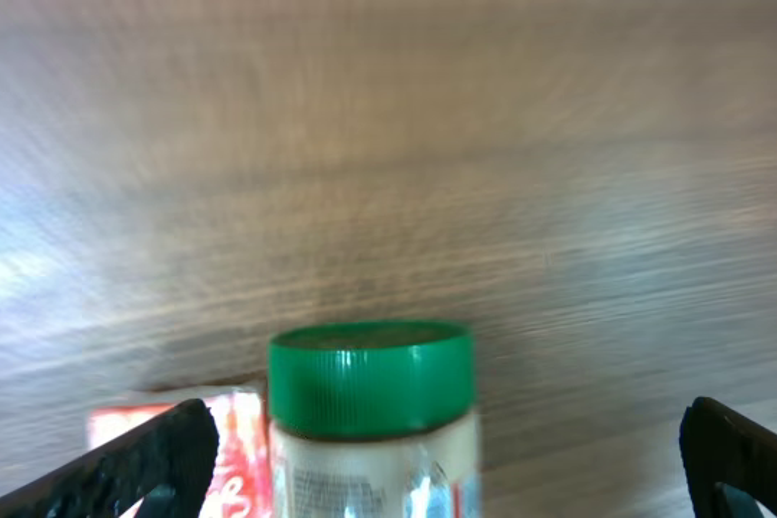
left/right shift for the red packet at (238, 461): Left 7 cm
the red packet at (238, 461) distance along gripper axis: 3 cm
